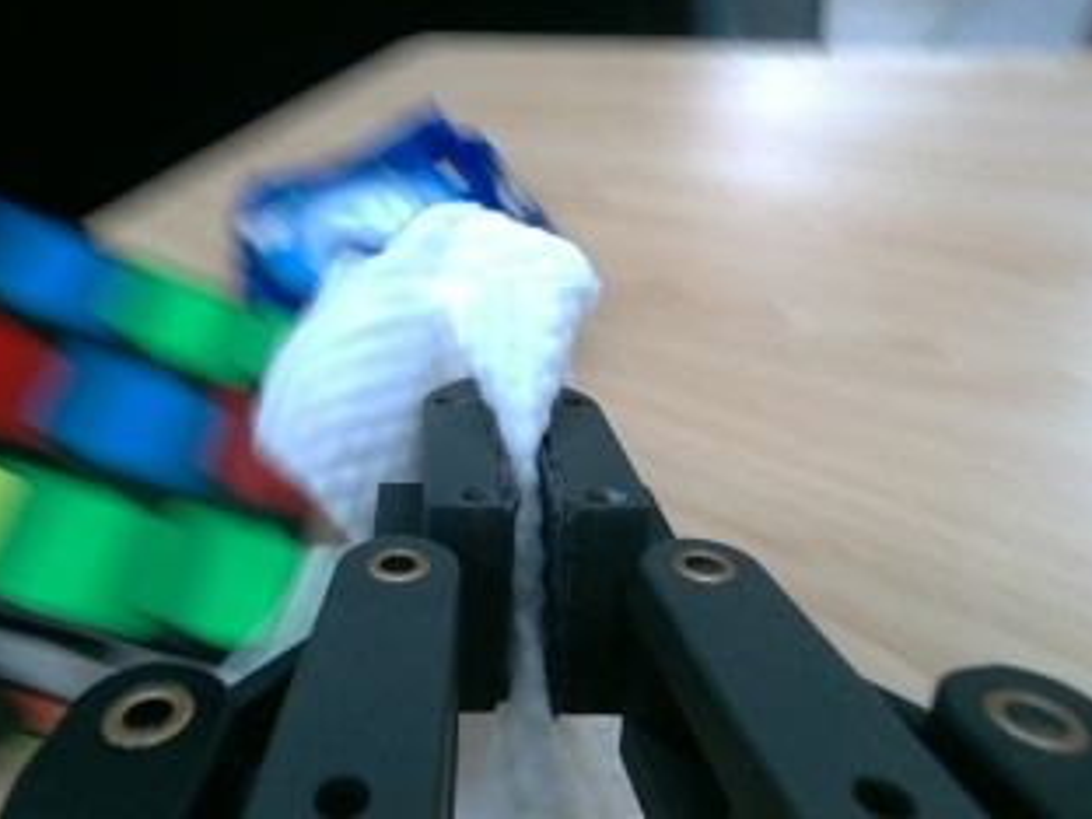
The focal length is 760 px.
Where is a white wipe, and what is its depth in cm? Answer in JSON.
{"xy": [467, 302], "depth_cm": 10.5}
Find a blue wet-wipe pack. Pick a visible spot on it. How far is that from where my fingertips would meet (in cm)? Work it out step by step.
Where the fingertips would meet: at (502, 443), depth: about 11.2 cm
Blue wet-wipe pack: at (316, 215), depth: about 34.5 cm
Forward = object depth - fingertip depth = 34.5 - 11.2 = 23.3 cm
Right of the fingertips: about -6.6 cm
Down from the fingertips: about -9.0 cm
Total distance = sqrt(forward^2 + right^2 + down^2) = sqrt(23.3^2 + (-6.6)^2 + (-9.0)^2) = 25.8 cm
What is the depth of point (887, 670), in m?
0.174
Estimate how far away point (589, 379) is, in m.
0.273
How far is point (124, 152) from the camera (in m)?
0.963
